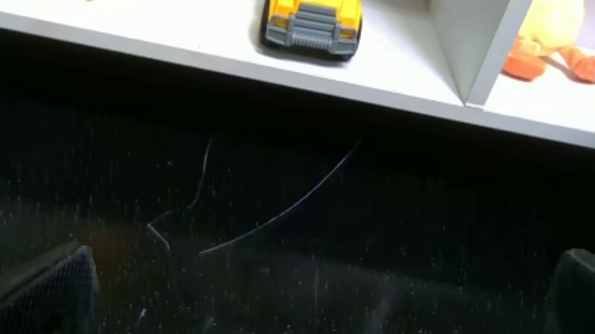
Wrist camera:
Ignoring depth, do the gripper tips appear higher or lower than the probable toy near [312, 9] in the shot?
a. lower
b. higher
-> a. lower
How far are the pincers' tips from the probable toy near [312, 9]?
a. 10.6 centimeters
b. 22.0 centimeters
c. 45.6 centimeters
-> b. 22.0 centimeters
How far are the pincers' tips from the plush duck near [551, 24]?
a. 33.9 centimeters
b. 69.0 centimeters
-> a. 33.9 centimeters
